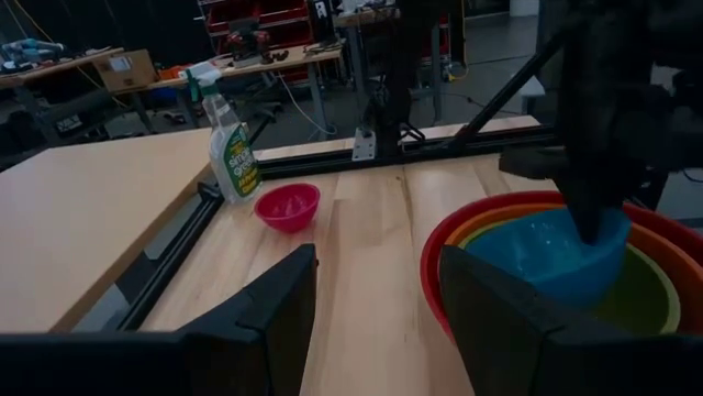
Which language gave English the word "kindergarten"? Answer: English borrowed the word "kindergarten" from German.
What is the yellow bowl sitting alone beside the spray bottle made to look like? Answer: That bowl is pink, not yellow.
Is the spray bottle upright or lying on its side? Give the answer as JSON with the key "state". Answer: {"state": "upright"}
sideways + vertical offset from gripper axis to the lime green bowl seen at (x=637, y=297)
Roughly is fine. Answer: 25cm right; 14cm down
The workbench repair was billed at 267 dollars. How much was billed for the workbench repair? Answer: 267 dollars
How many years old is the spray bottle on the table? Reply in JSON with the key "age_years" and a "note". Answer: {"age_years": null, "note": "The photo can't show how old the bottle is."}
